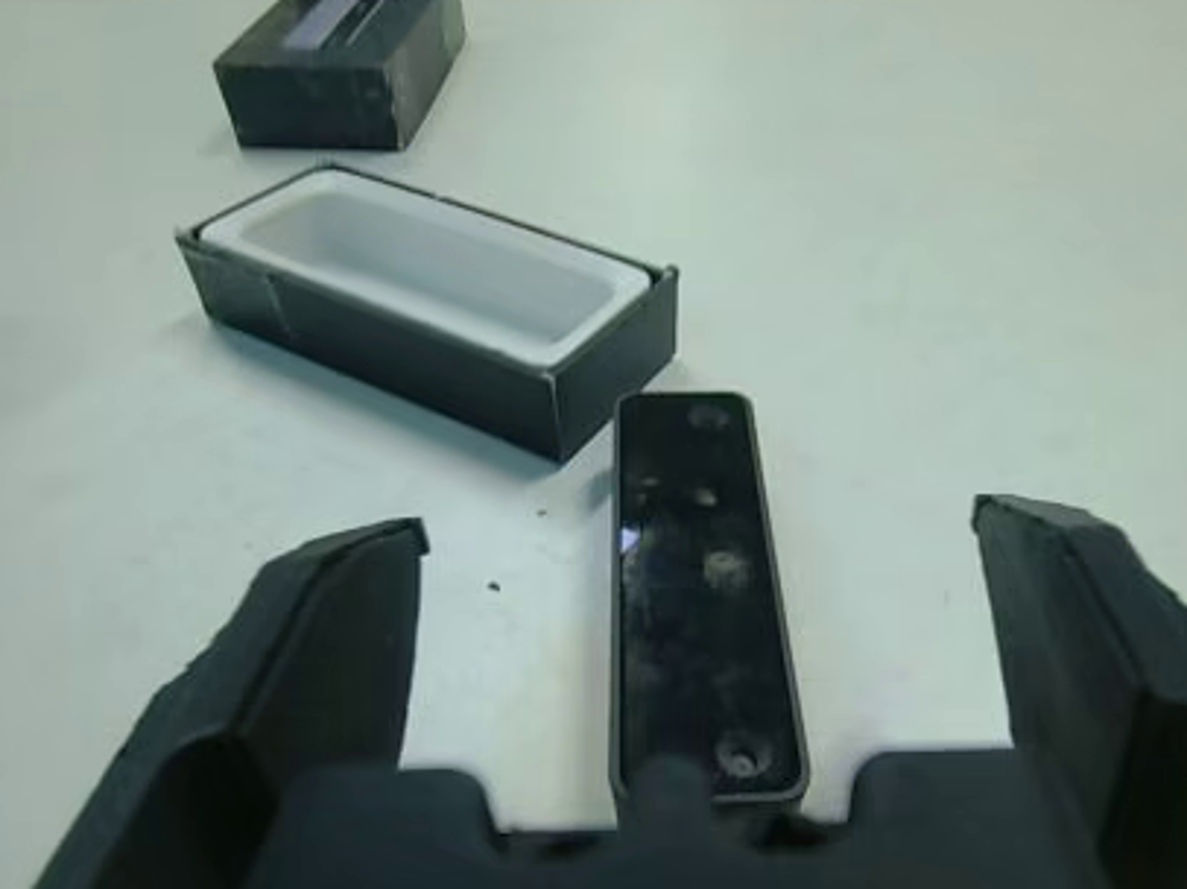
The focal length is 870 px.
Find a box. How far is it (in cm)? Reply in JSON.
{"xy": [466, 340], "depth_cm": 17.4}
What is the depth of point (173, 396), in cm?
19.1
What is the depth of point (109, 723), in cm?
13.5
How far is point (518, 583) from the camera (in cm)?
15.8
